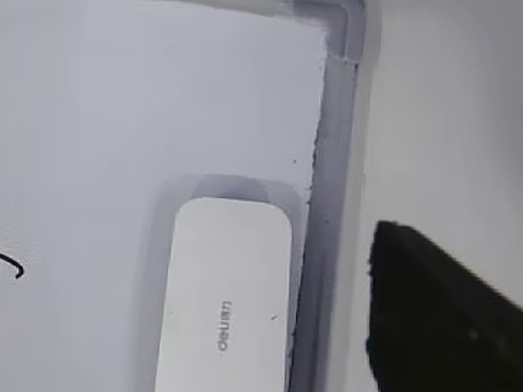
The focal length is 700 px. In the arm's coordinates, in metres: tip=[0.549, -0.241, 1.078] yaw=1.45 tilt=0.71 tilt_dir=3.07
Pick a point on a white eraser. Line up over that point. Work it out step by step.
White eraser: pixel (219, 386)
Where the gripper would land: (190, 310)
Offset right in the image ~ 0.014 m
Offset up in the image ~ -0.037 m
Image right, in the arm's axes = (cos(yaw), sin(yaw)) = (cos(1.45), sin(1.45)) = (0.121, 0.993)
Image up, in the arm's axes = (-sin(yaw), cos(yaw)) = (-0.993, 0.121)
Move = offset right * image right + offset up * image up = 0.014 * (0.121, 0.993) + (-0.037) * (-0.993, 0.121) = (0.038, 0.009) m
Target = tip + move = (0.549, -0.241) + (0.038, 0.009) = (0.587, -0.232) m
Distance to move = sqrt(0.038**2 + 0.009**2) = 0.039 m
Lined up already (within 0.02 m)? 0.039 >= 0.02, so no
